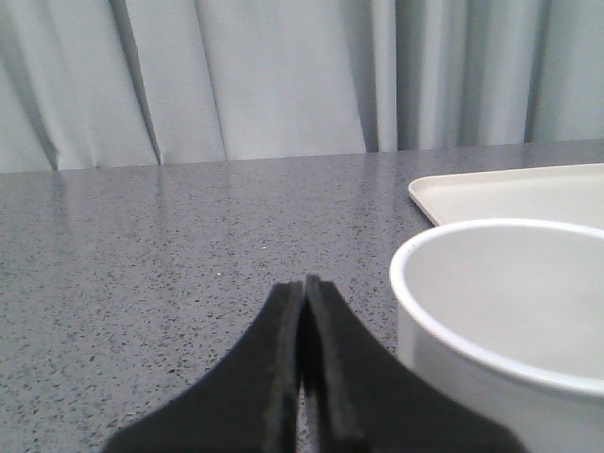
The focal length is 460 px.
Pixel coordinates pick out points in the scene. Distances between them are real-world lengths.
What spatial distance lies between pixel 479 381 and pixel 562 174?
425 millimetres

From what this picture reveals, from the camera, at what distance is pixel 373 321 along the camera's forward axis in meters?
0.265

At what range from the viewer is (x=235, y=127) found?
598 mm

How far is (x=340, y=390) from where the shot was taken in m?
0.069

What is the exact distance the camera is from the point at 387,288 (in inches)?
11.69

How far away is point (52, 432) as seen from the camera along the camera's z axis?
0.665 ft

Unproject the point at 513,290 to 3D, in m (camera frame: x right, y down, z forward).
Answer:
(0.083, 0.033, 0.184)

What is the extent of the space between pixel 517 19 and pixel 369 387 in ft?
2.002

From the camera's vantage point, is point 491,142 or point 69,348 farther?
point 491,142

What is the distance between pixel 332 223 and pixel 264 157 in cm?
24.0

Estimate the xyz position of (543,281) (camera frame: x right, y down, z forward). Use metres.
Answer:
(0.092, 0.029, 0.179)

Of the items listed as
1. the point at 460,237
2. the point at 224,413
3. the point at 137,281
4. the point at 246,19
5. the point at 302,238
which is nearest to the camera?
the point at 224,413

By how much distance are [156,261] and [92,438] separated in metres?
0.162

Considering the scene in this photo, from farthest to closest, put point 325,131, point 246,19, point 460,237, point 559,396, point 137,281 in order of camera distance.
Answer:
1. point 325,131
2. point 246,19
3. point 137,281
4. point 460,237
5. point 559,396

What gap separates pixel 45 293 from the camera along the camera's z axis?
0.314 metres

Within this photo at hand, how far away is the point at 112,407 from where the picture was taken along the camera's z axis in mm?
215

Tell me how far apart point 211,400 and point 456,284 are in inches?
5.43

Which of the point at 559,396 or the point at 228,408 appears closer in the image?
the point at 228,408

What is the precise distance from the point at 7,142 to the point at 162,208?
28.4cm

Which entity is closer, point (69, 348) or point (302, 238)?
point (69, 348)

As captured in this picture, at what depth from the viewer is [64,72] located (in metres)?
0.562

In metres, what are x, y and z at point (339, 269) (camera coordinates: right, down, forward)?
(0.026, 0.045, 0.324)

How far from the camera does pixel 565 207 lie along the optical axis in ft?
1.326
